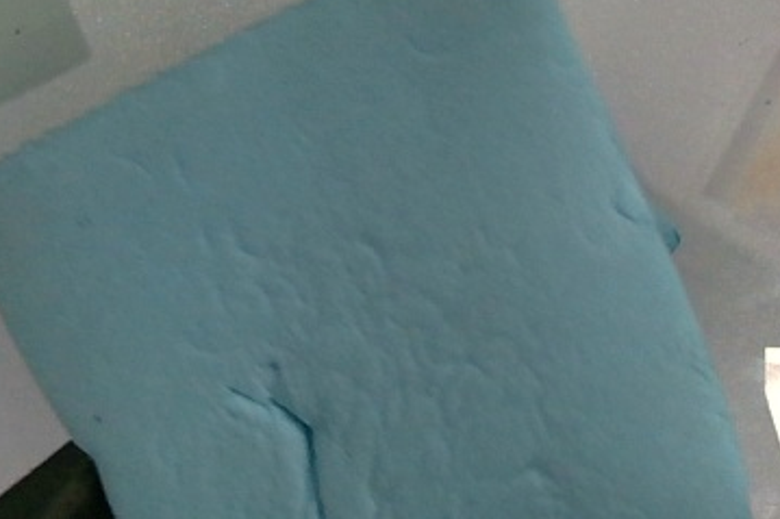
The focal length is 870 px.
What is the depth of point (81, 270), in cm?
8.3
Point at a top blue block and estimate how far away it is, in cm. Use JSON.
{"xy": [337, 287], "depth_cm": 7.9}
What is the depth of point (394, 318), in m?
0.08
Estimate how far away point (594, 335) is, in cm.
7.6
